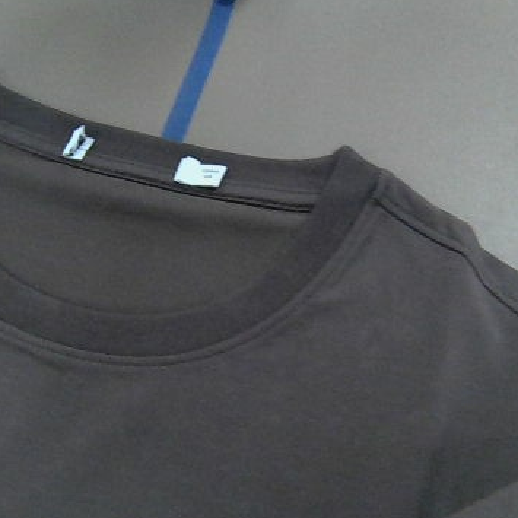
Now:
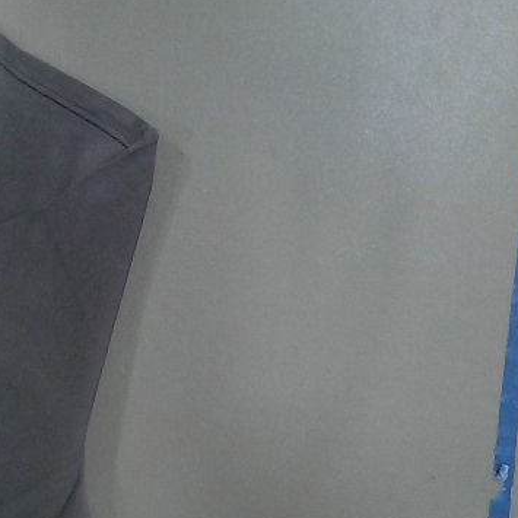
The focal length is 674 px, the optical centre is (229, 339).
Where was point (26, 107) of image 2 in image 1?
[498, 326]
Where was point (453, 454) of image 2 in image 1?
out of view
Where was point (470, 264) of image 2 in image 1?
out of view
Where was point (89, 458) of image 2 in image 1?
out of view
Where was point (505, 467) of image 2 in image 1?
out of view
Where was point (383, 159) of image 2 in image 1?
out of view
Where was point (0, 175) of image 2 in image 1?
[452, 412]
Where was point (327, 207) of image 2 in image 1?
out of view
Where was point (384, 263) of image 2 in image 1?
out of view
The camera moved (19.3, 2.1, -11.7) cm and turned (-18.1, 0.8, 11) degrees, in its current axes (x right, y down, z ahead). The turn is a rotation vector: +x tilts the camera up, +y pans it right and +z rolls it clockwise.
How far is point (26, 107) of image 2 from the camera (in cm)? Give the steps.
Match in image 1: (498, 326)
Lens distortion: small
Without the rotation = (498, 326) rotated by (18.1, -0.8, -11) degrees = (477, 51)
Parallax in x = 477 - 26 = 451 px
Pixels from centre = 477 - 229 = 248 px
Depth = (focal length · move right - pixels from centre · move ahead) / parallax = (674 · 19.3 - 248 · (-11.7)) / 451 = (13008.2 - (-2901.6)) / 451 = 15909.8 / 451 = 35.3 cm
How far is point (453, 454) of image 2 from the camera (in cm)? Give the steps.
Match in image 1: out of view, so can't triangulate
Depth by eye ≈ 33.3 cm
